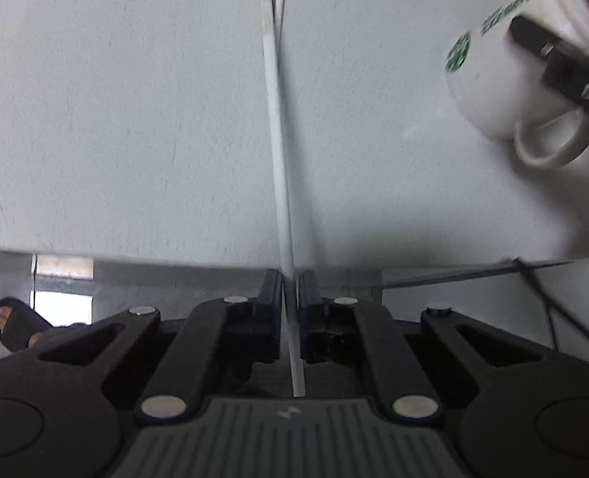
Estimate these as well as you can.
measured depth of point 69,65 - 20.2 cm
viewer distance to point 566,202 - 30.6 cm
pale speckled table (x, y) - 64,80
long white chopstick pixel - 278,142
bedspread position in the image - not in this picture
